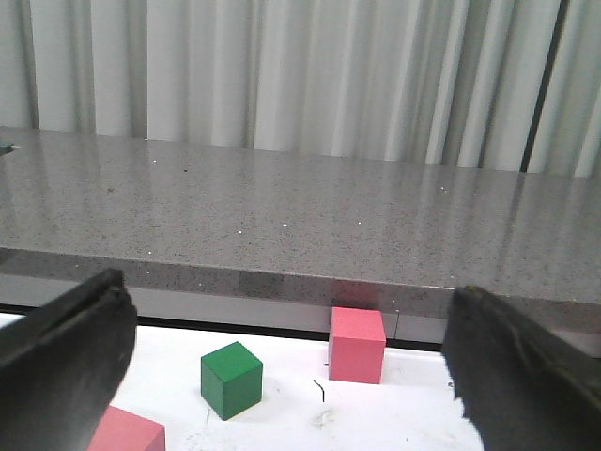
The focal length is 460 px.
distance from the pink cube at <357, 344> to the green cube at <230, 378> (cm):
14.6
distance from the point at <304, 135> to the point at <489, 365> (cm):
112.9
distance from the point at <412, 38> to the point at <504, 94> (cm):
27.2
